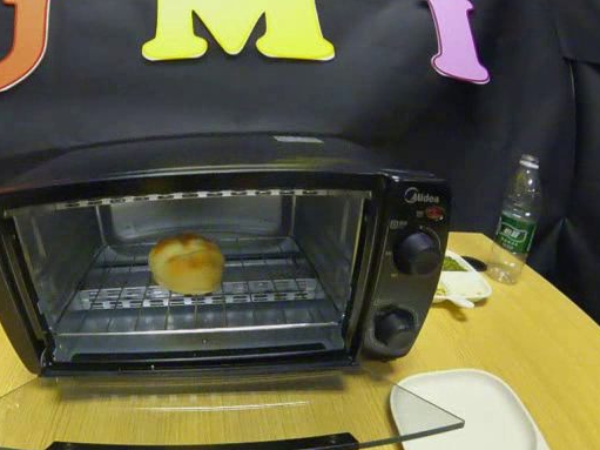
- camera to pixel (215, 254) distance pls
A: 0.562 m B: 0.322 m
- B
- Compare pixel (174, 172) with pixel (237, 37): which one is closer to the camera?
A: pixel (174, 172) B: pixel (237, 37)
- A
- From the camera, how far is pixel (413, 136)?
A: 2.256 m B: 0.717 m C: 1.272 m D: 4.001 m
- B
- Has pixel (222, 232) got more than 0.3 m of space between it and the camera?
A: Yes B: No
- A
